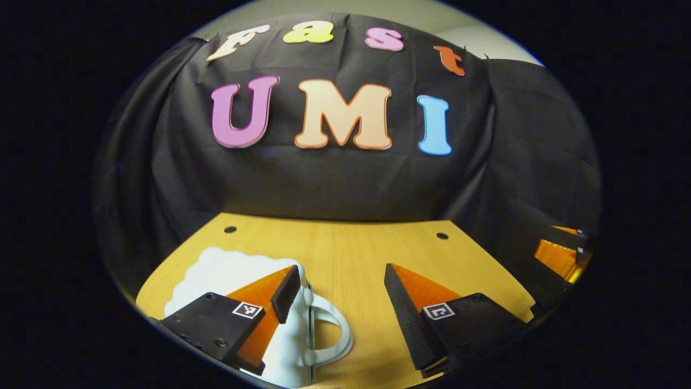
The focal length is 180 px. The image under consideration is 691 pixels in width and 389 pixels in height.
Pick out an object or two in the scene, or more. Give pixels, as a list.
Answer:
- white case (227, 275)

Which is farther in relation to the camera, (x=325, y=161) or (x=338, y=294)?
(x=325, y=161)

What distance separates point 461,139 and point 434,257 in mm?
583

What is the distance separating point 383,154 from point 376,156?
29 mm

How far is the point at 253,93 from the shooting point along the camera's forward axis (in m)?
0.470

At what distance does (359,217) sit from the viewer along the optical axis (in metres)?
0.733

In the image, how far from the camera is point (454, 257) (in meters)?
0.461

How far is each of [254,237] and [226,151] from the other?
16.14 inches

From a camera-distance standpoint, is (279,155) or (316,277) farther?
(279,155)

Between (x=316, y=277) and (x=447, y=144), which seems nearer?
(x=316, y=277)

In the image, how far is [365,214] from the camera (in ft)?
2.393

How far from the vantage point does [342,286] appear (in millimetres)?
373

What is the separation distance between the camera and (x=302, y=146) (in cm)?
58.5

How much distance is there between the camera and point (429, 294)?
0.086m

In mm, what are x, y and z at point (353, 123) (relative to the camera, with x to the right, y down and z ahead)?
(33, -296, 561)

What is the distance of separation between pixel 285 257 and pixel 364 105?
0.625 metres

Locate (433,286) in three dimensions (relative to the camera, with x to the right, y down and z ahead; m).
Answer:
(0.063, 0.072, 0.096)

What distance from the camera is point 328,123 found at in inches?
21.93
